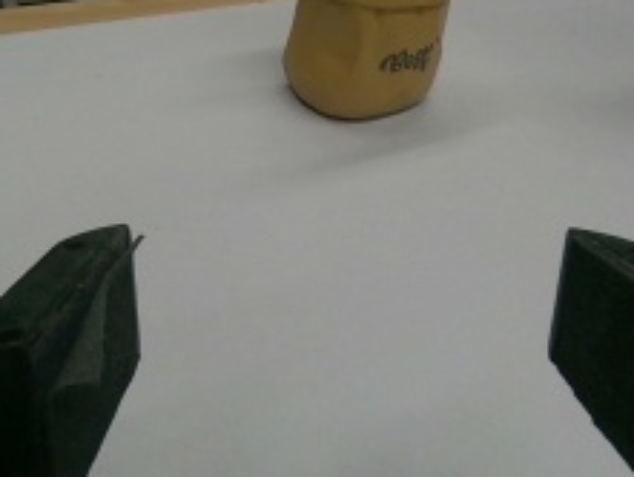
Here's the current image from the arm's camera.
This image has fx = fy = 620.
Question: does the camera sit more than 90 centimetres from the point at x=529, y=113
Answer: no

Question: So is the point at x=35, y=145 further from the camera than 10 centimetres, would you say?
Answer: yes

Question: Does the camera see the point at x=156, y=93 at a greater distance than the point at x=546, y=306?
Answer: yes

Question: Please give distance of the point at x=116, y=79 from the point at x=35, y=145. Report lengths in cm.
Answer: 7.7

